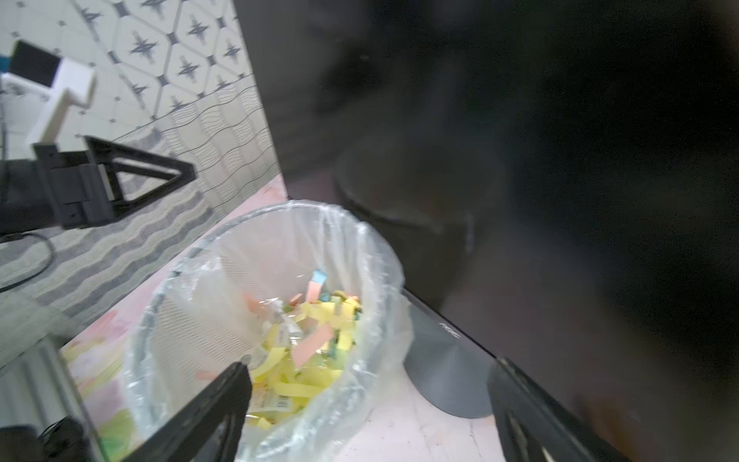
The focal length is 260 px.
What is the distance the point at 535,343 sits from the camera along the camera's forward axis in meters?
0.213

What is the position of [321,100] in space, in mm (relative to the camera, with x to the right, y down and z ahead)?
(-44, -115, 256)

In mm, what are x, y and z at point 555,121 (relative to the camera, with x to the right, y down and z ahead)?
(94, -48, 128)

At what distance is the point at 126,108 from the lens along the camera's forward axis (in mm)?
513

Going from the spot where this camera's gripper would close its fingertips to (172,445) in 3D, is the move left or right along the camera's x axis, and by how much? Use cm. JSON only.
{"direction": "left", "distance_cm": 4.5}

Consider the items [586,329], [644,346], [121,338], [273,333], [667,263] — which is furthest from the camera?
[121,338]

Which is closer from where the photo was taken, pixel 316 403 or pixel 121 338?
pixel 316 403

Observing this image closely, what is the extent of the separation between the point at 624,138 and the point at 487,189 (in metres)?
0.070

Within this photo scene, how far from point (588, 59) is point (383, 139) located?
137mm

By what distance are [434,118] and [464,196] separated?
56 mm

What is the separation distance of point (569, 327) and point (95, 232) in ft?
2.626

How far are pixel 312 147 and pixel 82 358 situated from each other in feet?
2.039

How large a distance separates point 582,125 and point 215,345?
1.270ft

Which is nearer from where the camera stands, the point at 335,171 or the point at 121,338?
the point at 335,171

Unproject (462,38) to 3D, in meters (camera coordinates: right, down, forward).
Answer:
(0.052, -0.094, 0.139)

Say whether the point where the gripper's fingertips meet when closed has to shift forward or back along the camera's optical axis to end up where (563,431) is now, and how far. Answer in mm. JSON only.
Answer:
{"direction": "back", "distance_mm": 32}

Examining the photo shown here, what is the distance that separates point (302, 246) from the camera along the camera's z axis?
360 millimetres

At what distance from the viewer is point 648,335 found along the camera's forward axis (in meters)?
0.147

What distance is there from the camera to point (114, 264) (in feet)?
1.934

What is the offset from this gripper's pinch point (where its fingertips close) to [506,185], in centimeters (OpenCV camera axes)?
(8.8, -7.4, 6.7)

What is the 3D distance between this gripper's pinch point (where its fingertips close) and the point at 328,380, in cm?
25.1

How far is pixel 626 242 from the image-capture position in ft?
0.432

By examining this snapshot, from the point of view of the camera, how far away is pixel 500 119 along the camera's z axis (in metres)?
0.146

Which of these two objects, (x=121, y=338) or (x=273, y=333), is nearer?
(x=273, y=333)

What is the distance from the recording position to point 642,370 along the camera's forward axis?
15.9 cm

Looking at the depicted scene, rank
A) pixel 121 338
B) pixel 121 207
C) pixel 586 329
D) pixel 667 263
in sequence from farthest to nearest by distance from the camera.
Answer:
pixel 121 338 > pixel 121 207 > pixel 586 329 > pixel 667 263

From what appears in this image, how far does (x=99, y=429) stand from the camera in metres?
0.426
